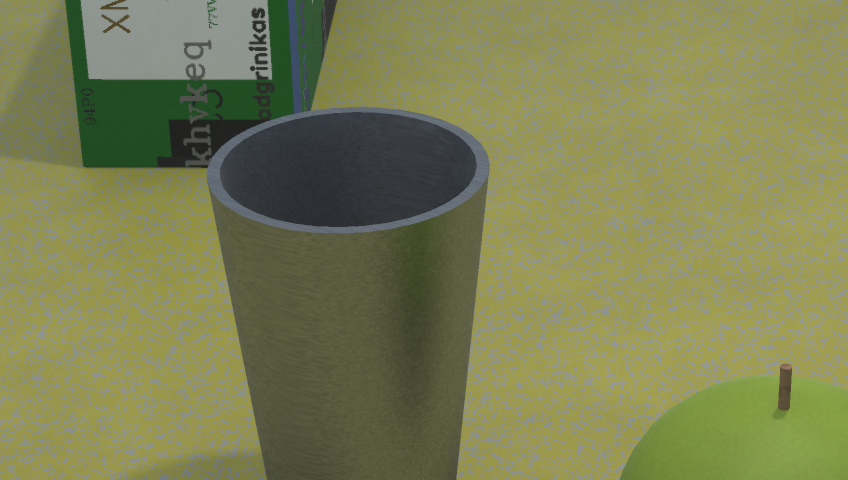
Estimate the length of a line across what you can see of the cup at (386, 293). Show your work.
Physical size: about 5.7 cm
Edge pixels: (230, 293), (475, 293)
Size in pixels = 475 - 230 = 245 px
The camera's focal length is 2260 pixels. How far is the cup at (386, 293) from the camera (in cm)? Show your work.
Depth = focal length * physical size / size in pixels = 2260 * 5.7 / 245 = 52.6 cm
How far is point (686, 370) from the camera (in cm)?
62.1
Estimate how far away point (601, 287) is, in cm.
66.2
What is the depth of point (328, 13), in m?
0.829
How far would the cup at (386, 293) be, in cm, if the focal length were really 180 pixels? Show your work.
Depth = focal length * physical size / size in pixels = 180 * 5.7 / 245 = 4.2 cm
